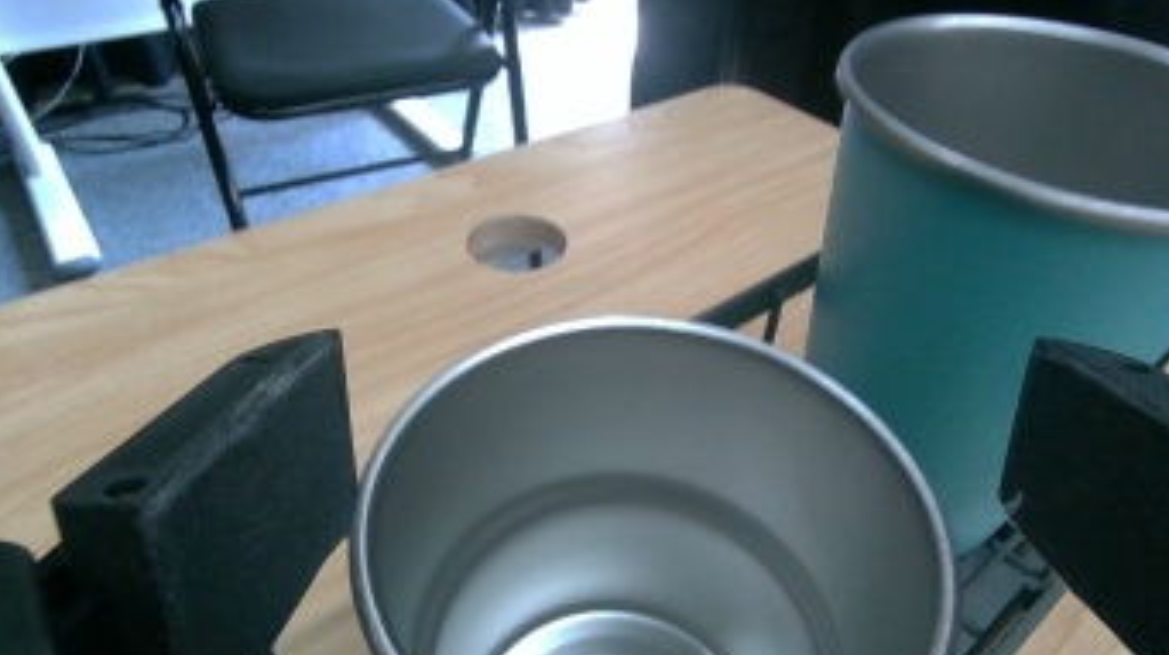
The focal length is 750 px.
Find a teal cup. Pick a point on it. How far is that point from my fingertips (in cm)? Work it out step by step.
Where the fingertips would meet: at (673, 396), depth ≈ 11.4 cm
Teal cup: at (1078, 173), depth ≈ 17.4 cm
Forward = object depth - fingertip depth = 17.4 - 11.4 = 6.0 cm
Right of the fingertips ≈ 10.0 cm
Down from the fingertips ≈ -4.8 cm
Total distance = sqrt(forward^2 + right^2 + down^2) = sqrt(6.0^2 + 10.0^2 + (-4.8)^2) = 12.6 cm
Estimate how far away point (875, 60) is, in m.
0.16
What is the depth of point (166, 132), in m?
1.65
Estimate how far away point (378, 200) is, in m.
0.39
